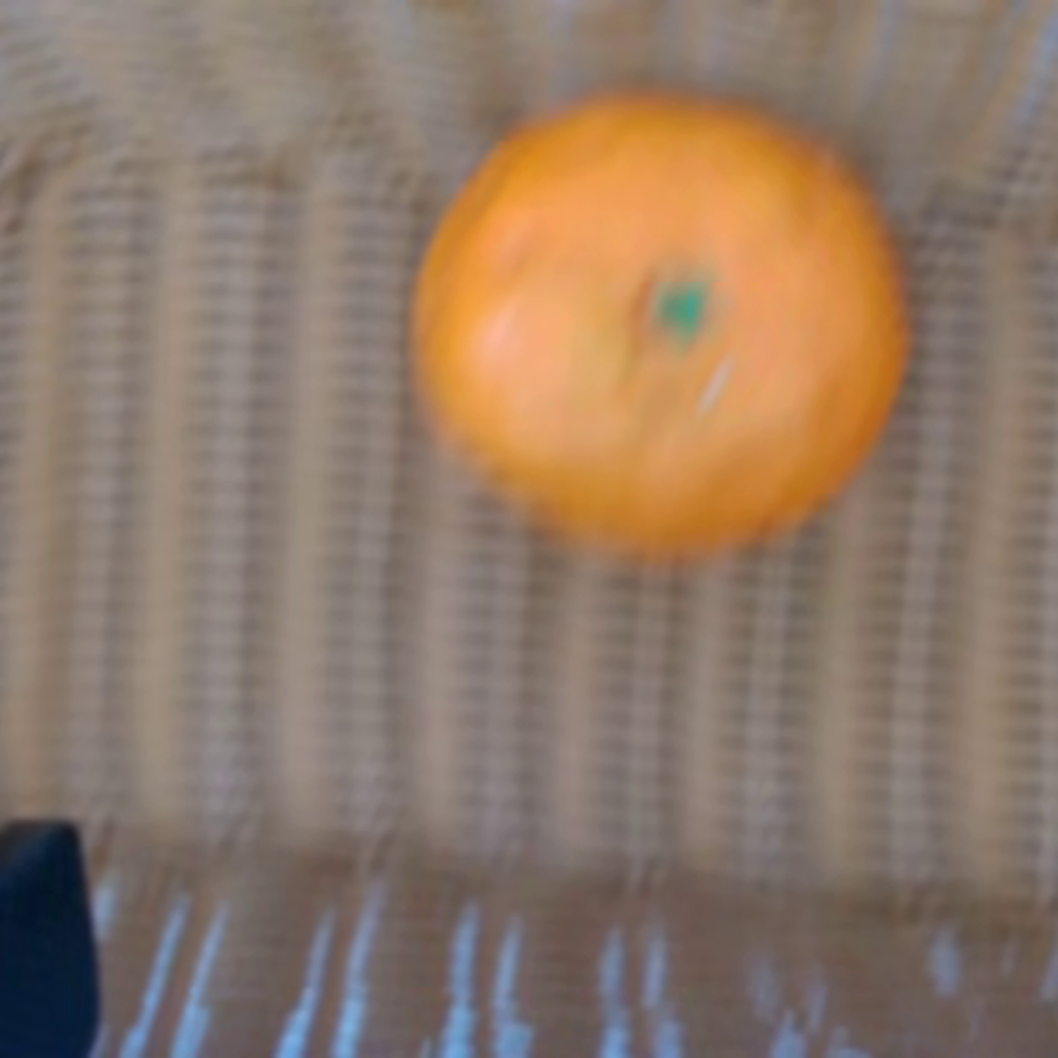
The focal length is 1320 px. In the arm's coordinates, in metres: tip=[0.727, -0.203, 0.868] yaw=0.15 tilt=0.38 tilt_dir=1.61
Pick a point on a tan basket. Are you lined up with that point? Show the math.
Tan basket: pixel (426, 781)
Where the gripper would land: (540, 697)
Gap right in the image ≈ -0.020 m
Gap up in the image ≈ -0.014 m
Image right, in the arm's axes = (cos(yaw), sin(yaw)) = (cos(0.15), sin(0.15)) = (0.989, 0.149)
Image up, in the arm's axes = (-sin(yaw), cos(yaw)) = (-0.149, 0.989)
Move = gap right · image right + gap up · image up = -0.020 · (0.989, 0.149) + (-0.014) · (-0.149, 0.989) = (-0.018, -0.017) m
Target = tip + move = (0.727, -0.203) + (-0.018, -0.017) = (0.709, -0.220) m
Length of the move = √((-0.018)² + (-0.017)²) = 0.025 m
Lined up (within 0.02 m)? 0.025 ≥ 0.02, so no
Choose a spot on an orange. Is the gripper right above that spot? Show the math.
Orange: pixel (662, 329)
Where the gripper would land: (540, 697)
Gap right in the image ≈ 0.016 m
Gap up in the image ≈ 0.059 m
Image right, in the arm's axes = (cos(yaw), sin(yaw)) = (cos(0.15), sin(0.15)) = (0.989, 0.149)
Image up, in the arm's axes = (-sin(yaw), cos(yaw)) = (-0.149, 0.989)
Move = gap right · image right + gap up · image up = 0.016 · (0.989, 0.149) + 0.059 · (-0.149, 0.989) = (0.007, 0.061) m
Target = tip + move = (0.727, -0.203) + (0.007, 0.061) = (0.734, -0.142) m
Length of the move = √(0.007² + 0.061²) = 0.061 m
Lined up (within 0.02 m)? 0.061 ≥ 0.02, so no
